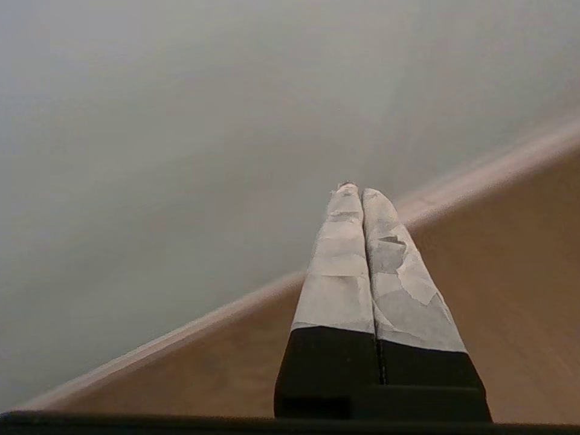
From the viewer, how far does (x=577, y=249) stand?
946mm

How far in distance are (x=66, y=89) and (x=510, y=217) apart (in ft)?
3.472

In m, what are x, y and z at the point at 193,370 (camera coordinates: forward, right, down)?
(0.823, -0.199, 0.317)

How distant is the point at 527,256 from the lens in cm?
95.2

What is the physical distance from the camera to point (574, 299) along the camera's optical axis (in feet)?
2.905

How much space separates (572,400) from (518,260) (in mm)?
331

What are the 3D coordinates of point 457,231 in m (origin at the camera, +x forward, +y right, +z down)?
(0.997, 0.447, 0.036)

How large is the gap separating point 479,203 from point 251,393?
2.419ft

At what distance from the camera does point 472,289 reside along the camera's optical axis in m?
0.911

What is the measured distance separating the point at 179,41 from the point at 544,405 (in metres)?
0.962

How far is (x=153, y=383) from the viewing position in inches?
31.73

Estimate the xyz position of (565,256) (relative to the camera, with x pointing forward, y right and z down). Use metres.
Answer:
(0.943, 0.715, 0.101)

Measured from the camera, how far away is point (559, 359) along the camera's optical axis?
0.822m

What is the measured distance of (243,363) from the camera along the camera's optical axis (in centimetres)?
81.5

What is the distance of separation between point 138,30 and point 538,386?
0.973 meters

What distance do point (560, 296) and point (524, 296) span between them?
9.0 centimetres

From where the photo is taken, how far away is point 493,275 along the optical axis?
930mm

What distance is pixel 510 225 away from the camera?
3.280ft
